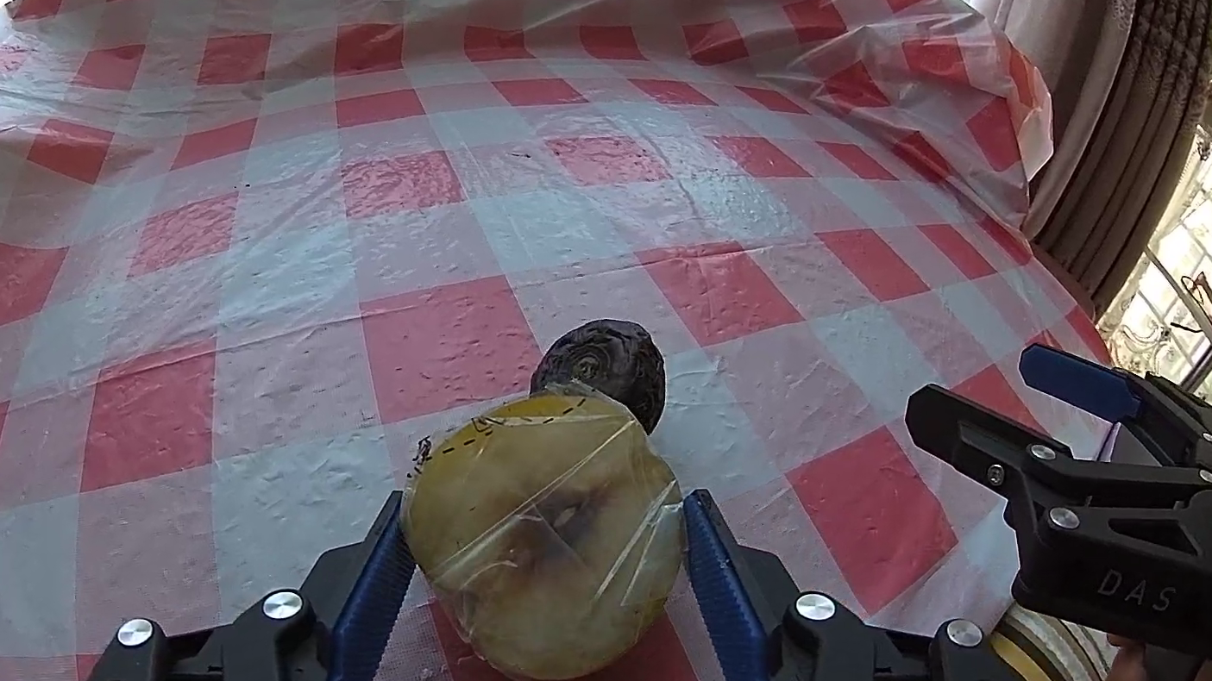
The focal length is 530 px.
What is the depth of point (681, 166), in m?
0.278
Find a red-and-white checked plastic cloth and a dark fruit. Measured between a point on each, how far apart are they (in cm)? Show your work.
Red-and-white checked plastic cloth: pixel (209, 225), depth ≈ 21.1 cm
Dark fruit: pixel (612, 357), depth ≈ 14.2 cm
Offset in the image plane ≈ 19.3 cm
Depth offset = 21.1 - 14.2 = 6.9 cm
Straight-line distance = √(offset in the image plane² + depth offset²) = √(19.3² + 6.9²) = 20.5 cm
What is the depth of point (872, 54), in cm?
35.9
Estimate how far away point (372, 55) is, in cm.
35.5
